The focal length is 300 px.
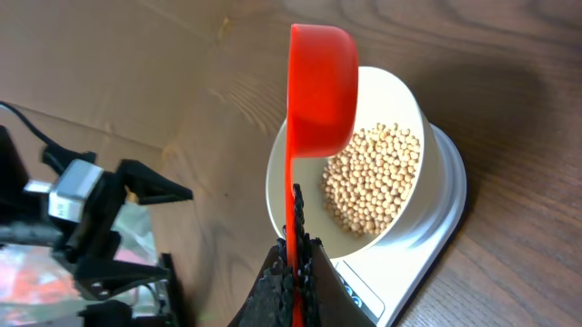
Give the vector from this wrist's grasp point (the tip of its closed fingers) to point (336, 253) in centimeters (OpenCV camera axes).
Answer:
(4.0, 4.1, 14.8)

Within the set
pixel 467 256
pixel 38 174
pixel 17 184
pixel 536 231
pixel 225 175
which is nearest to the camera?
pixel 536 231

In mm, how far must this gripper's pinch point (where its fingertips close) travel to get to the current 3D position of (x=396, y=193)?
189

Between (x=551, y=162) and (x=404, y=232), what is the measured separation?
12.2 centimetres

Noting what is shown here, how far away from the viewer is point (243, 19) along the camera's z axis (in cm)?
78.7

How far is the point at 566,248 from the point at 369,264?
0.145 metres

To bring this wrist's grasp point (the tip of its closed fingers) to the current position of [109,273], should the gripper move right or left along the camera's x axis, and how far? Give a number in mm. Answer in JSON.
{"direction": "left", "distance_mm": 163}

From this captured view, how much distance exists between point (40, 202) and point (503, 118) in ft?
1.466

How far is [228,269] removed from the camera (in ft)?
1.636

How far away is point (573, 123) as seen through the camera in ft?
0.703

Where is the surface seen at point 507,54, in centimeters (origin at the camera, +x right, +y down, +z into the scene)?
(19.7, -9.7, 26.1)

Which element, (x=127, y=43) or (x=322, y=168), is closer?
(x=322, y=168)

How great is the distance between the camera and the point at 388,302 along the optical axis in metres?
0.260

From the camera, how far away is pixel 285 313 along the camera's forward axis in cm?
6.1

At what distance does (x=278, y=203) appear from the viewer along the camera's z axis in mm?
298

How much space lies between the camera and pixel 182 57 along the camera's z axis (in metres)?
0.867

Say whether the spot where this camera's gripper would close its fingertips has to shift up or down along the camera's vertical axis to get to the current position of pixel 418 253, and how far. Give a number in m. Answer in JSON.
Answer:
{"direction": "down", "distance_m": 0.043}

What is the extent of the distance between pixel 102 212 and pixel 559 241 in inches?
15.43

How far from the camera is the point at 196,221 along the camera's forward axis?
0.647m

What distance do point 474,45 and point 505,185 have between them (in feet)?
0.472

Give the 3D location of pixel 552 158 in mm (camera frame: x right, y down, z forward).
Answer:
(197, -2, 217)

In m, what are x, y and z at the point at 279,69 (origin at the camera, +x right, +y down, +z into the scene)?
(-0.016, -0.177, 0.564)

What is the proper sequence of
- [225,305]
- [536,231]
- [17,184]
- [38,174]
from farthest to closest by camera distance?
[38,174], [225,305], [17,184], [536,231]

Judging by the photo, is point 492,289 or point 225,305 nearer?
point 492,289

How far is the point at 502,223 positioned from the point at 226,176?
46.9cm

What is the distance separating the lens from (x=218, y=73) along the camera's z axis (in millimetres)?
805

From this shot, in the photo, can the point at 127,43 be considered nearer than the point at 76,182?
No
